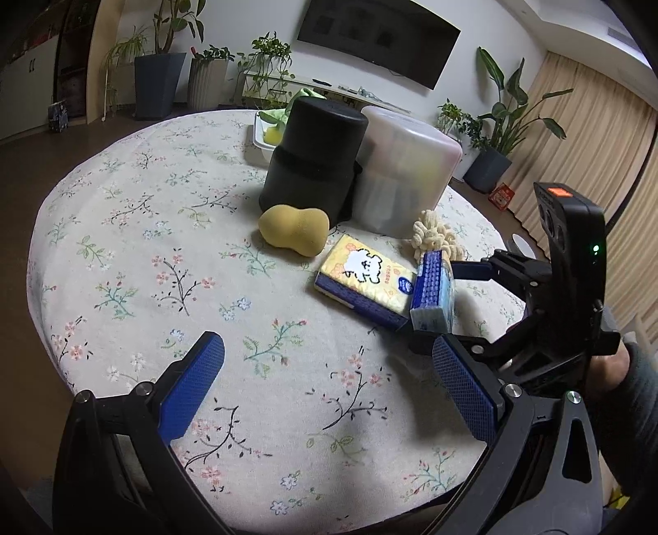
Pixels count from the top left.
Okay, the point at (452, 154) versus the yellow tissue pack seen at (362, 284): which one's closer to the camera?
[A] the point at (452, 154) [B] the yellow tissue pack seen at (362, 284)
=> [B]
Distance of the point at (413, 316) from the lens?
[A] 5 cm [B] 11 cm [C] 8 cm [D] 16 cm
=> [D]
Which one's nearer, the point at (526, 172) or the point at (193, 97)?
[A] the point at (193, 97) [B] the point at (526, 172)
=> [A]
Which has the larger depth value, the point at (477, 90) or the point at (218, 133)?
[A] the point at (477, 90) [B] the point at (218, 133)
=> [A]
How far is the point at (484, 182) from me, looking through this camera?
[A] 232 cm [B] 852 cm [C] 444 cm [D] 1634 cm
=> [A]
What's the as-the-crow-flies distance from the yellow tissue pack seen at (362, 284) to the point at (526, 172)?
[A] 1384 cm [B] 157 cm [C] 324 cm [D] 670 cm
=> [C]
